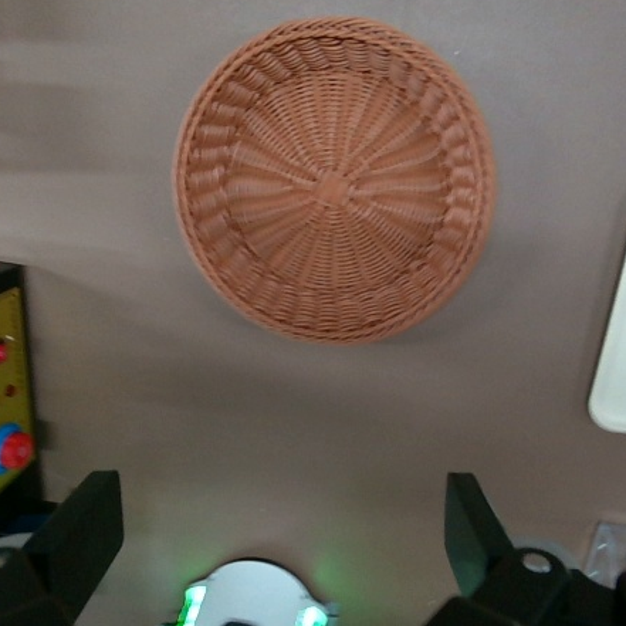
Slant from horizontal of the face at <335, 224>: 2 deg
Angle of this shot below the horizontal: 68 deg
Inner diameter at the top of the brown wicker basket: 28 cm
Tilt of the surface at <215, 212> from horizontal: 52 deg
